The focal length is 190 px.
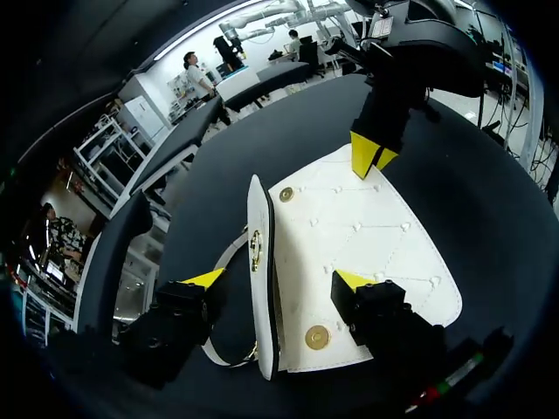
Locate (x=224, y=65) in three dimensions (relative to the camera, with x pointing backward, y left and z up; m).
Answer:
(-3.593, 1.436, 3.711)

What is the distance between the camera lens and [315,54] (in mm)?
2990

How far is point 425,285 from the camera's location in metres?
0.09

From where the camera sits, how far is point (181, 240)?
13.14 inches

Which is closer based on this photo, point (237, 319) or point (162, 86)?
point (237, 319)

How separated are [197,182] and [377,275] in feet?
1.54

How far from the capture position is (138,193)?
84.2cm

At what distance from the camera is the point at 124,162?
109.33 inches

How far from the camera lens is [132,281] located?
1330mm

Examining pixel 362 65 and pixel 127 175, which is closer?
pixel 362 65

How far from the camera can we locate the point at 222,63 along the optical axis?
3.58 m

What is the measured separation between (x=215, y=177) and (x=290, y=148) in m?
0.20

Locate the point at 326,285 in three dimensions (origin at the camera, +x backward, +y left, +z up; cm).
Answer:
(-12.5, -3.5, -5.7)

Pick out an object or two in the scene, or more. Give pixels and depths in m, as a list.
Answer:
- thin strap (228, 253): 0.252 m

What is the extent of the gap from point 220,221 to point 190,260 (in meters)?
0.09

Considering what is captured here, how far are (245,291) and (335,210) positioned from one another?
142mm

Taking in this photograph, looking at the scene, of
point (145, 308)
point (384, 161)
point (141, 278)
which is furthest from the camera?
point (141, 278)

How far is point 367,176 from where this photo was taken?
0.525ft
